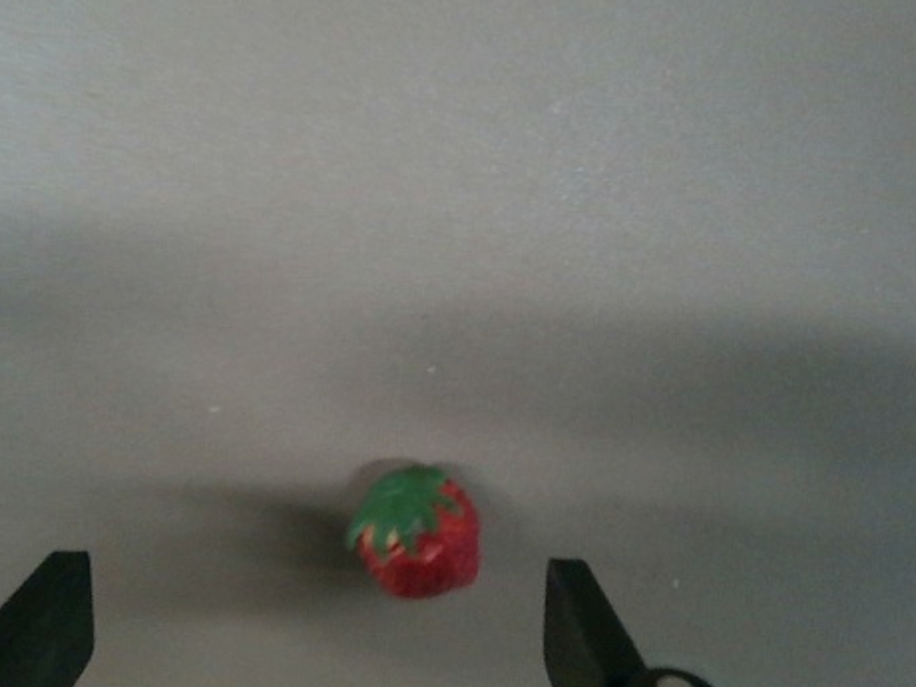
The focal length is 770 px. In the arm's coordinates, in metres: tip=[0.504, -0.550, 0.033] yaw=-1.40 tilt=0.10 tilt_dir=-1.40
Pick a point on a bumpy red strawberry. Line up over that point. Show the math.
Bumpy red strawberry: at (413, 530)
Spot straight below the gripper: (315, 531)
Gap right in the picture ≈ 0.023 m
Gap up in the picture ≈ 0.006 m
Picture right, in the arm's axes = (cos(yaw), sin(yaw)) = (cos(-1.40), sin(-1.40)) = (0.170, -0.985)
Picture up, in the arm's axes = (-sin(yaw), cos(yaw)) = (0.985, 0.170)
Move = gap right × picture right + gap up × picture up = 0.023 × (0.170, -0.985) + 0.006 × (0.985, 0.170) = (0.010, -0.022) m
Goal = tip + move = (0.504, -0.550) + (0.010, -0.022) = (0.514, -0.572) m
Length of the move = √(0.010² + (-0.022)²) = 0.024 m
Lined up before moving (within 0.02 m)? 0.024 ≥ 0.02, so no
